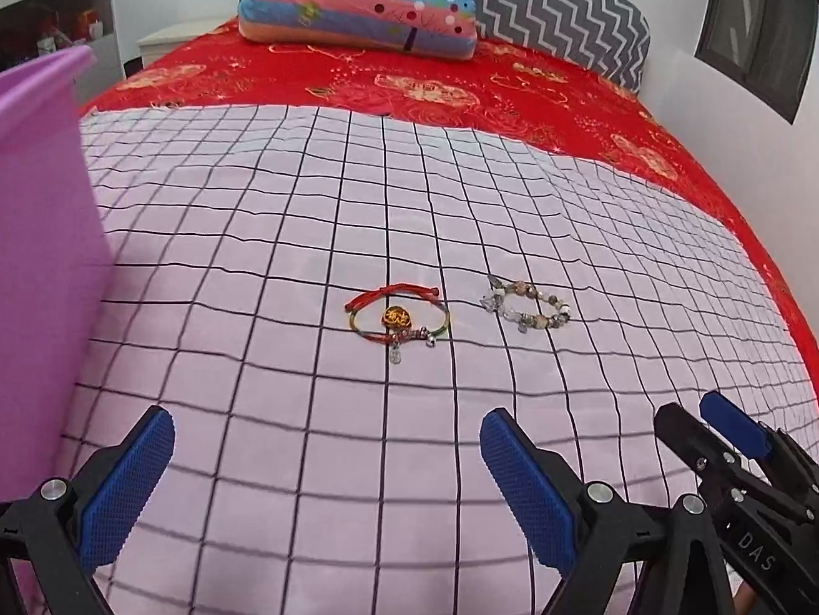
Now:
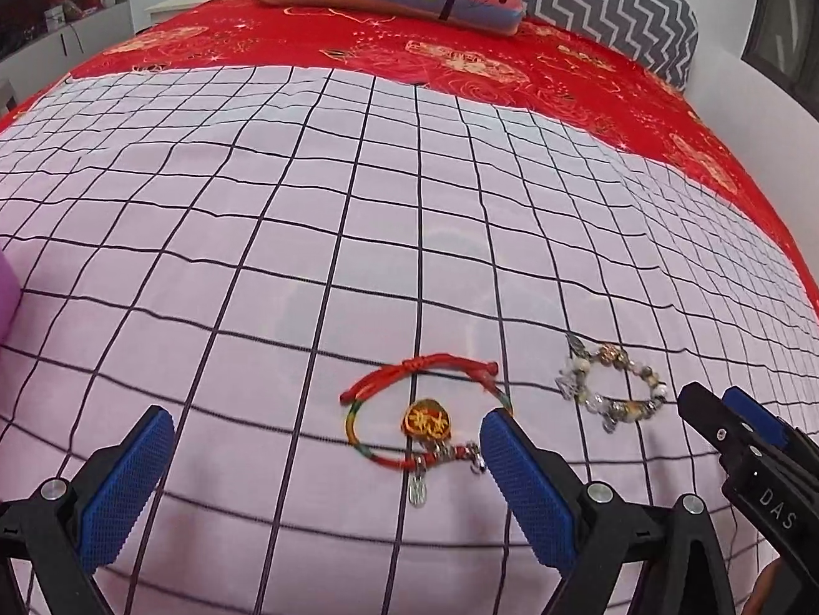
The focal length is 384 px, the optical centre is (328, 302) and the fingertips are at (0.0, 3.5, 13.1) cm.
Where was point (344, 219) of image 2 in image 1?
[337, 213]
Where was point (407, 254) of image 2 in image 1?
[378, 232]
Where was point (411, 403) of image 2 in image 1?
[386, 308]
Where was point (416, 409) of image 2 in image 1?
[389, 310]
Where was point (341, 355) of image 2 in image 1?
[343, 286]
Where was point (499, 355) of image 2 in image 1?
[439, 285]
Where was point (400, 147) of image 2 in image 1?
[371, 165]
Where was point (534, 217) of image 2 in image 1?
[468, 207]
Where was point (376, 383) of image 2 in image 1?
[364, 300]
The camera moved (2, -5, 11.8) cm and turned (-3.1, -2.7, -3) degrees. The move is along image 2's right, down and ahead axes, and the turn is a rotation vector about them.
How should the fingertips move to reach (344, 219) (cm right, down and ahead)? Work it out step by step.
Match in image 1: (337, 213)
Lens distortion: small
Corrected for the turn = (337, 213) rotated by (3.1, 2.7, 3) degrees = (361, 192)
Shift in y = 192 - 219 = -27 px
Pixels from centre = 192 - 302 = -110 px
Depth = (focal length * move down - pixels from centre * move ahead) / shift = (384 * (-5) - (-110) * 11.8) / (-27) = (-1920 - (-1298)) / (-27) = -622 / (-27) = 23.0 cm
Right of the camera = (x - centre x) * depth / focal length = (344 - 328) * 23.0 / 384 = 1.0 cm
Down from the camera = (y - centre y) * depth / focal length = (219 - 302) * 23.0 / 384 = -5.0 cm
From the fingertips = (right, down, depth) - fingertips = (1.0, -5.0, 23.0) - (0.0, 3.5, 13.1) = (1.0, -8.5, 9.9) cm
Between the fingers? no
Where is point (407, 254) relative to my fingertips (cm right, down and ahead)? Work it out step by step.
Match in image 1: (378, 232)
Lens distortion: small
Corrected for the turn = (378, 232) rotated by (3.1, 2.7, 3) degrees = (401, 213)
Shift in y = 213 - 254 = -41 px
Pixels from centre = 213 - 302 = -89 px
Depth = (focal length * move down - pixels from centre * move ahead) / shift = (384 * (-5) - (-89) * 11.8) / (-41) = (-1920 - (-1050.2)) / (-41) = -869.8 / (-41) = 21.2 cm
Right of the camera = (x - centre x) * depth / focal length = (407 - 328) * 21.2 / 384 = 4.4 cm
Down from the camera = (y - centre y) * depth / focal length = (254 - 302) * 21.2 / 384 = -2.6 cm
From the fingertips = (right, down, depth) - fingertips = (4.4, -2.6, 21.2) - (0.0, 3.5, 13.1) = (4.4, -6.1, 8.1) cm
Between the fingers? no
